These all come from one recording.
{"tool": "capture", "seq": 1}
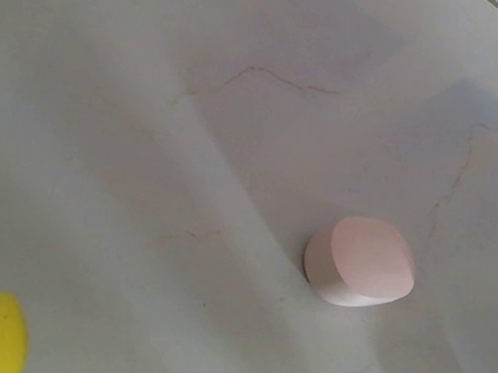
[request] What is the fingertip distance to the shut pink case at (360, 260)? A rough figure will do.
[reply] 156 millimeters
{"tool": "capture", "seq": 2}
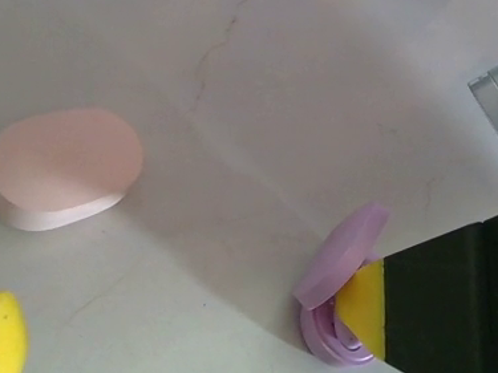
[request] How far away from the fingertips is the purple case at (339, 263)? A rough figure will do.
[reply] 120 millimeters
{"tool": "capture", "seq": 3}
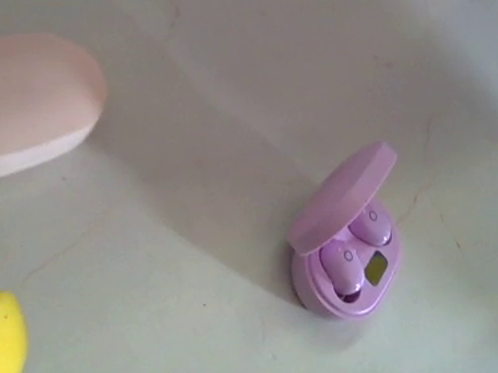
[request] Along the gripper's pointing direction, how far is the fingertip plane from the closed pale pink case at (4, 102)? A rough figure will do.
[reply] 74 millimeters
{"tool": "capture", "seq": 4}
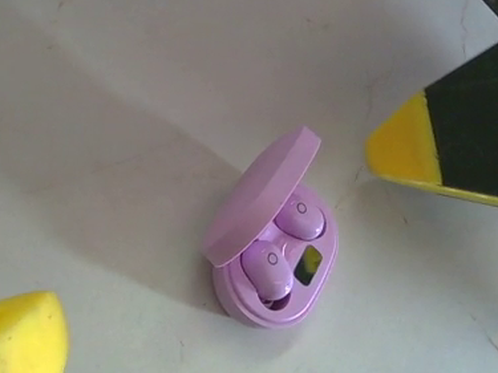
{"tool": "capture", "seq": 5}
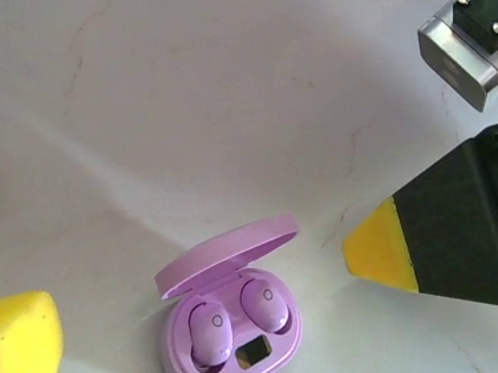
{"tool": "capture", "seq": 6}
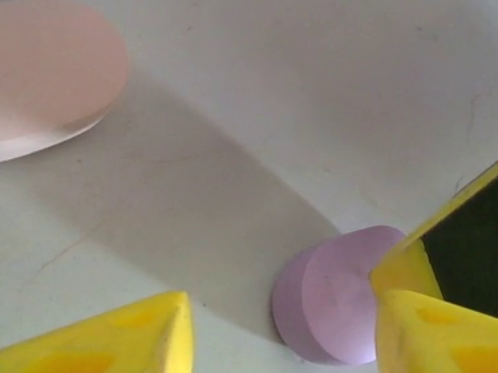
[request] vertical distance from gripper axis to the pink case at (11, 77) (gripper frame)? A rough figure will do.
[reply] 23 millimeters up
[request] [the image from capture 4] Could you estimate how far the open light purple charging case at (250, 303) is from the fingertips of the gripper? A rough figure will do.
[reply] 86 millimeters
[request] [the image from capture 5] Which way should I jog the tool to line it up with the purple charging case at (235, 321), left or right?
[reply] left
